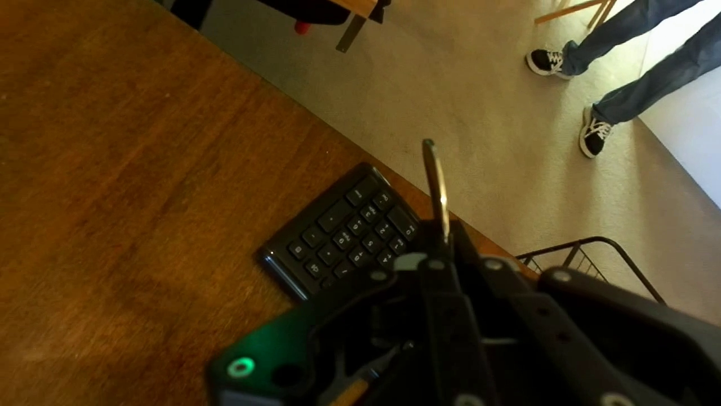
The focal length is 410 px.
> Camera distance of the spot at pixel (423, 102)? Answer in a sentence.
The camera sees the spot at pixel (423, 102) at a depth of 59.8 inches.
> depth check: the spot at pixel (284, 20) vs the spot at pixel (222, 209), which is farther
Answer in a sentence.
From the camera's viewpoint, the farther of the spot at pixel (284, 20) and the spot at pixel (222, 209) is the spot at pixel (284, 20).
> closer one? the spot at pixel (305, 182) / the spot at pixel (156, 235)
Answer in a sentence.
Of the spot at pixel (305, 182) and the spot at pixel (156, 235), nearest the camera position is the spot at pixel (156, 235).
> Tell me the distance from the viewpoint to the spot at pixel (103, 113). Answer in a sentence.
In camera coordinates, the spot at pixel (103, 113) has a depth of 12.2 inches.
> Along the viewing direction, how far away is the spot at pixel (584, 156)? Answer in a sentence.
The spot at pixel (584, 156) has a depth from the camera of 72.7 inches.
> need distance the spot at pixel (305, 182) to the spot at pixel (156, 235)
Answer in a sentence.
The spot at pixel (156, 235) lies at a distance from the spot at pixel (305, 182) of about 5.0 inches.
